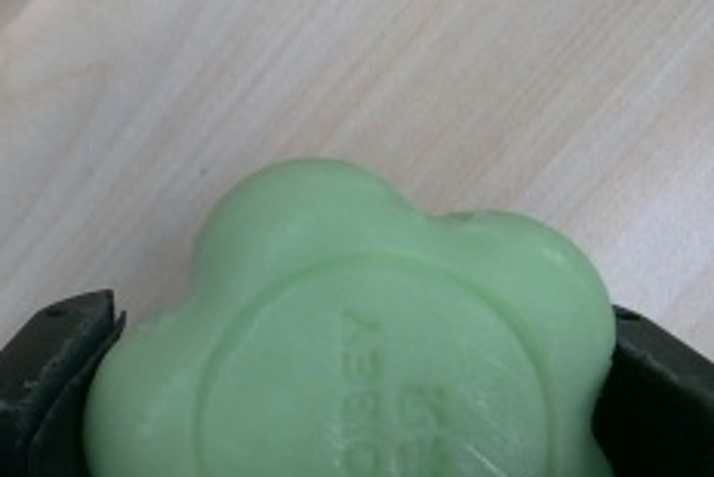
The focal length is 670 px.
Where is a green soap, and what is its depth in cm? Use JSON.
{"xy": [343, 447], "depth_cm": 7.2}
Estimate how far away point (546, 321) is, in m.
0.074
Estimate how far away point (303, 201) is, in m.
0.074
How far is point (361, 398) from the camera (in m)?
0.071
